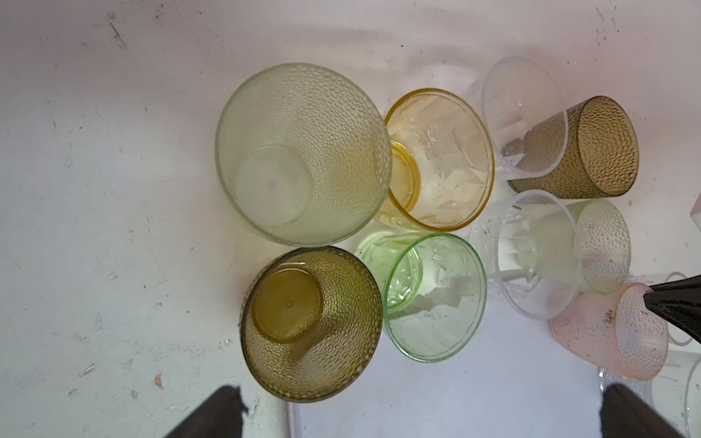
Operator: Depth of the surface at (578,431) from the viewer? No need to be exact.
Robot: 37 cm
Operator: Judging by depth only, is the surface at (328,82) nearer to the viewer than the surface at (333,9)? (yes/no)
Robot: Yes
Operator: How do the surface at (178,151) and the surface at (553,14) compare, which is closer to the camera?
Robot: The surface at (178,151)
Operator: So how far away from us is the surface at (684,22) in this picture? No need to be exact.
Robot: 50 cm
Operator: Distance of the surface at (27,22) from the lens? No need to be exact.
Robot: 25 cm
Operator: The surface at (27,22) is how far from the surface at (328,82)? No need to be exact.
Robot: 18 cm
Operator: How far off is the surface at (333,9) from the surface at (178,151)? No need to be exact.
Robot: 15 cm
